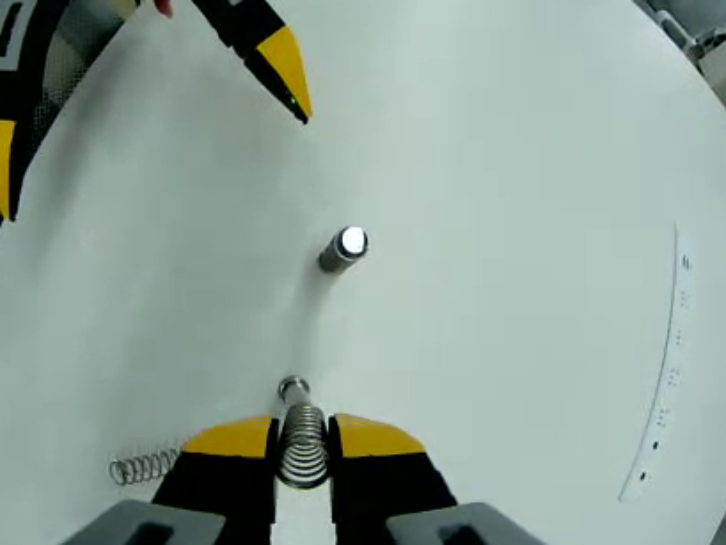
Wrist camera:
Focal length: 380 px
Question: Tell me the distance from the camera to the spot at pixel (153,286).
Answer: About 191 mm

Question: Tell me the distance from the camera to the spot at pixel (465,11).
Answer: About 278 mm

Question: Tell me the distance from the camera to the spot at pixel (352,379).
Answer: About 214 mm

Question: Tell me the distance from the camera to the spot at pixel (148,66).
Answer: About 203 mm

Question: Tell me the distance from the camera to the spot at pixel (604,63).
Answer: About 326 mm

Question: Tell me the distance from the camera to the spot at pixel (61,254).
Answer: About 177 mm

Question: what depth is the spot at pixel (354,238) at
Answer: About 162 mm

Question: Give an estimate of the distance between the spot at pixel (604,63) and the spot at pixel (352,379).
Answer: About 440 mm

